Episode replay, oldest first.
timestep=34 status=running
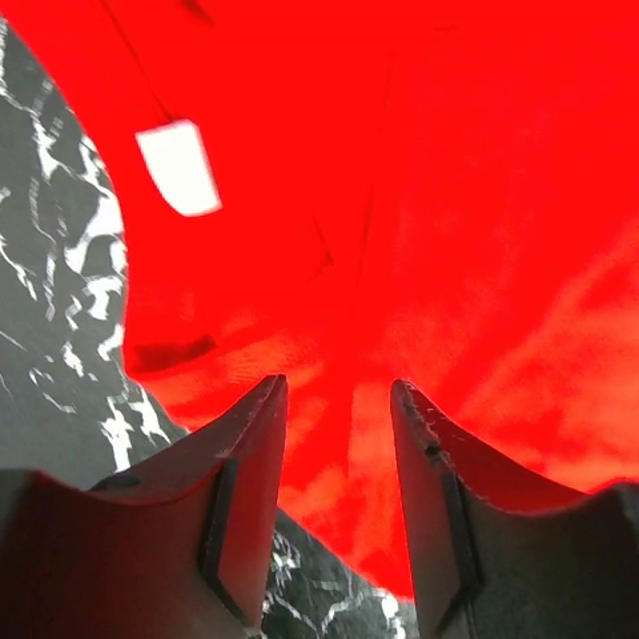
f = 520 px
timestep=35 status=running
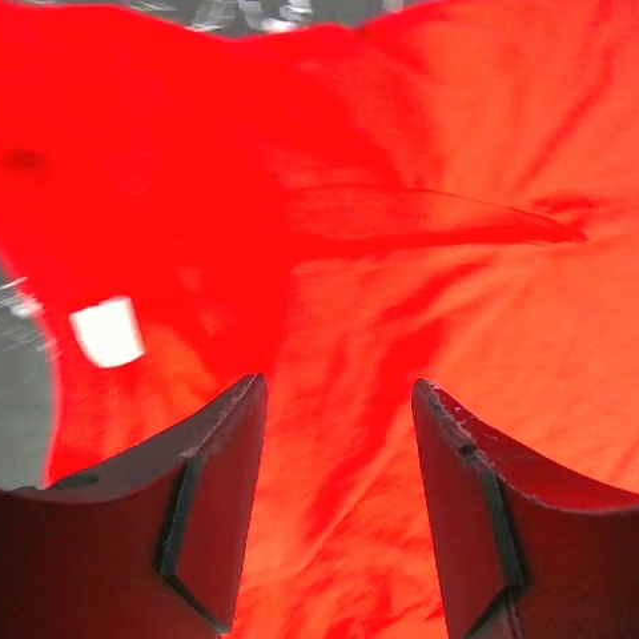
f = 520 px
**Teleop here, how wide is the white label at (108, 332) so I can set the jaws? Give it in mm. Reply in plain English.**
The breadth of the white label at (108, 332) is about 24 mm.

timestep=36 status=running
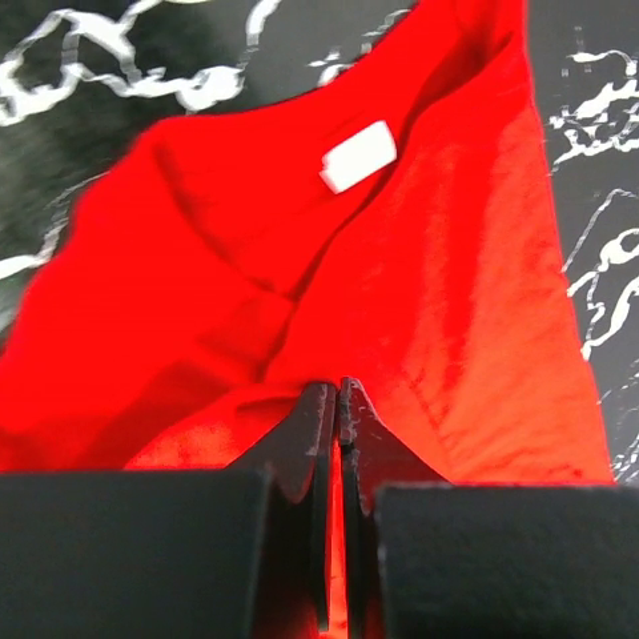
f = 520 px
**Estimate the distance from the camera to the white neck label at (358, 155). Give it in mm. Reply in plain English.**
As far as I can tell, the white neck label at (358, 155) is 195 mm from the camera.

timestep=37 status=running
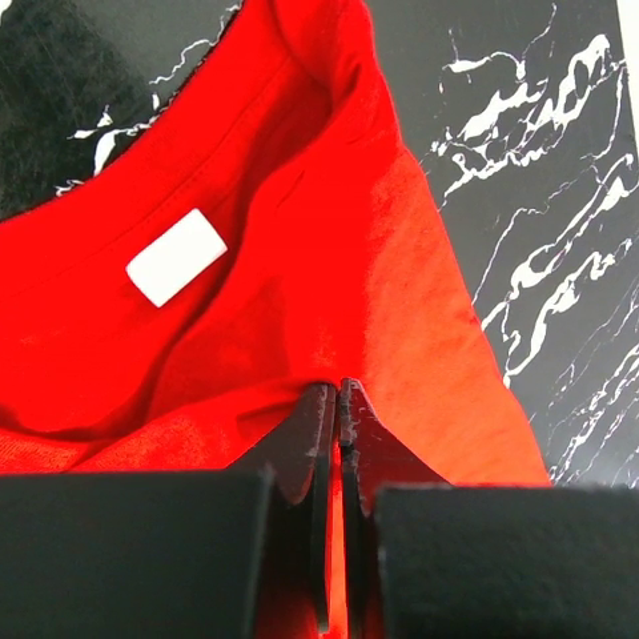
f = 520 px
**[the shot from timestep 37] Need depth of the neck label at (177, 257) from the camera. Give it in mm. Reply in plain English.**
The range from the camera to the neck label at (177, 257) is 145 mm.

